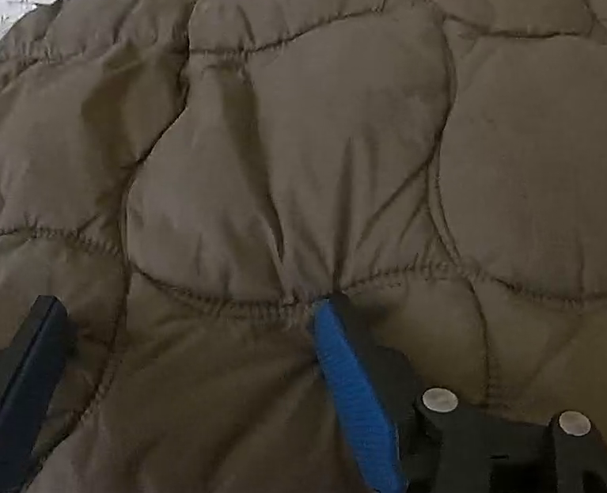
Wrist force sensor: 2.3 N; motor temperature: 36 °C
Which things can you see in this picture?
I can see a puffy quilted brown textile, a gripper with dark fingers and blue padding, and a little of something whitish in a corner.
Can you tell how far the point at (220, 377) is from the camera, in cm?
Estimated at 10.7 cm.
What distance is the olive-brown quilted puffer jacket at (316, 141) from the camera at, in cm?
Estimated at 13.7 cm.
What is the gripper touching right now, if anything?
Brown quilted fabric, it appears.
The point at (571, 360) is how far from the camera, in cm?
That's 10.1 cm.
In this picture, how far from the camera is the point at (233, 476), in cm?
About 9.5 cm.
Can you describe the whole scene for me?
A padded brown quilted item, perhaps a blanket or a jacket, fills nearly the whole view, with curved stitched seams and wrinkles across it. The dark gripper's fingers reach in from the bottom, one showing a bright blue ribbed pad. A bit of something whitish peeks in at the top left corner.
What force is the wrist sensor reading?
The wrist force sensor reads 2.3 N.
